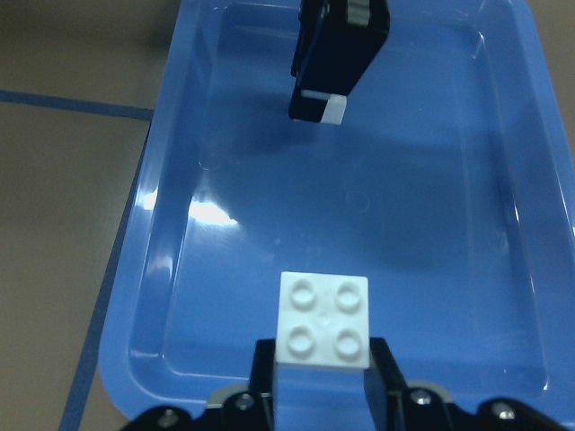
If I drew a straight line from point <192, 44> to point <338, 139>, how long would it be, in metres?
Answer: Just about 0.119 m.
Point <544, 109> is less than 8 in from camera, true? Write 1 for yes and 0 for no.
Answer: 0
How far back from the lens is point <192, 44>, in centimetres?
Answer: About 28.5 cm from the camera.
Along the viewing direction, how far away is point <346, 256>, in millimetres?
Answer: Estimated at 259 mm.
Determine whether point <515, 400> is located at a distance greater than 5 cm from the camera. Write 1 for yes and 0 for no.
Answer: 1
